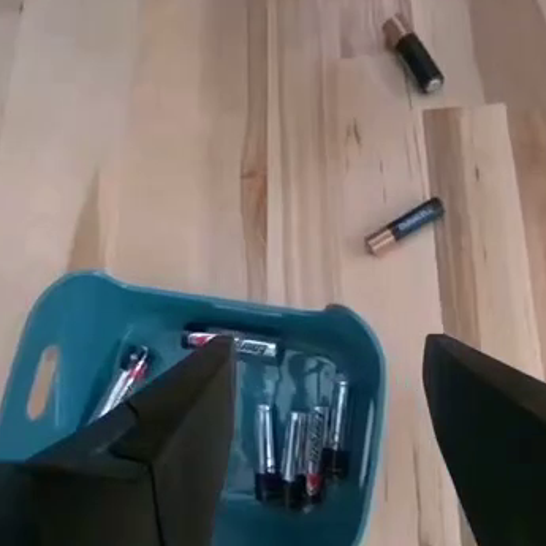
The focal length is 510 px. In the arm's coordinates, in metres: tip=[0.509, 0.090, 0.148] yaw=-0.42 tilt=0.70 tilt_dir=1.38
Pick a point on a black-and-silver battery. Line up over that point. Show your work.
Black-and-silver battery: at (295, 480)
Spot straight below the gripper: (363, 398)
Gap right in the image ≈ -0.034 m
Gap up in the image ≈ -0.035 m
Image right, in the arm's axes = (cos(yaw), sin(yaw)) = (cos(-0.42), sin(-0.42)) = (0.913, -0.408)
Image up, in the arm's axes = (-sin(yaw), cos(yaw)) = (0.408, 0.913)
Move = gap right × image right + gap up × image up = -0.034 × (0.913, -0.408) + (-0.035) × (0.408, 0.913) = (-0.045, -0.018) m
Target = tip + move = (0.509, 0.090) + (-0.045, -0.018) = (0.464, 0.072) m
Length of the move = √((-0.045)² + (-0.018)²) = 0.048 m
Lined up before the move (within 0.02 m)? 0.048 ≥ 0.02, so no
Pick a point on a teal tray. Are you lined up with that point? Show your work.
Teal tray: at (97, 315)
Spot straight below the gripper: (363, 398)
Gap right in the image ≈ -0.127 m
Gap up in the image ≈ 0.040 m
Image right, in the arm's axes = (cos(yaw), sin(yaw)) = (cos(-0.42), sin(-0.42)) = (0.913, -0.408)
Image up, in the arm's axes = (-sin(yaw), cos(yaw)) = (0.408, 0.913)
Move = gap right × image right + gap up × image up = -0.127 × (0.913, -0.408) + 0.040 × (0.408, 0.913) = (-0.100, 0.088) m
Target = tip + move = (0.509, 0.090) + (-0.100, 0.088) = (0.409, 0.178) m
Length of the move = √((-0.100)² + 0.088²) = 0.133 m
Lined up (within 0.02 m)? 0.133 ≥ 0.02, so no
